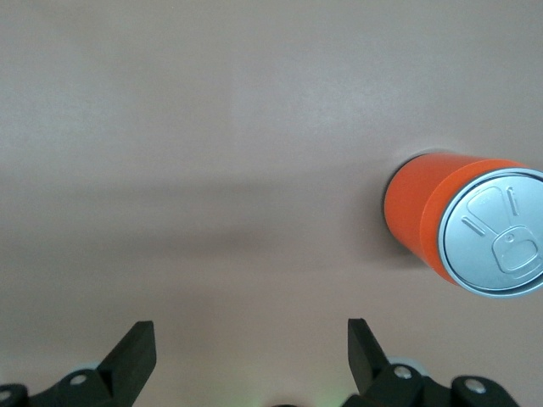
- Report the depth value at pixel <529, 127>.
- 55.8 centimeters from the camera.
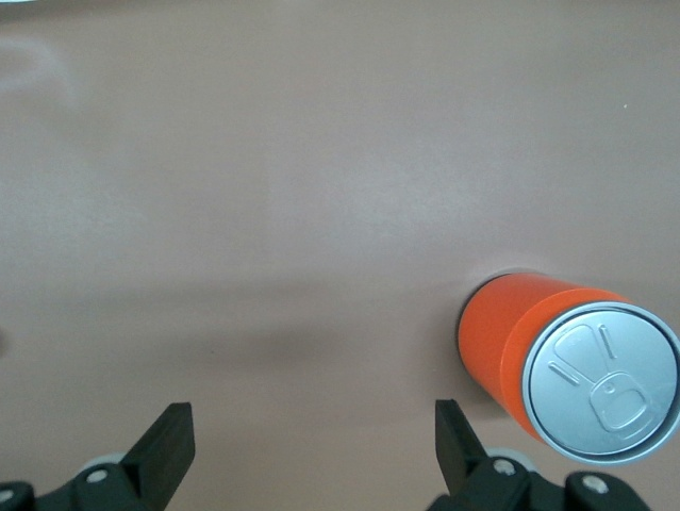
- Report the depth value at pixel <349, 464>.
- 60.8 centimeters from the camera.
